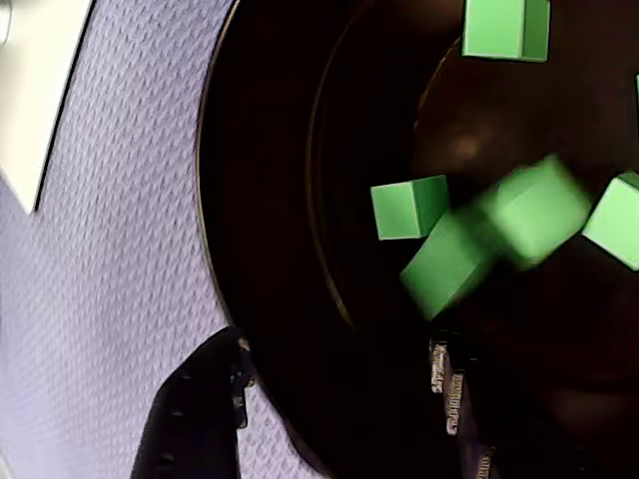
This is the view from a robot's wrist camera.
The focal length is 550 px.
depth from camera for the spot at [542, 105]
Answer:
I'd estimate 156 millimetres.
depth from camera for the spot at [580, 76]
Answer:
I'd estimate 147 millimetres.
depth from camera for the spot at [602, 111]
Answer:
I'd estimate 145 millimetres.
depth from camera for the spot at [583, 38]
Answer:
I'd estimate 143 millimetres.
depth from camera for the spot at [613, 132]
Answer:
I'd estimate 144 millimetres.
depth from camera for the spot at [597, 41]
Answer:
I'd estimate 140 millimetres.
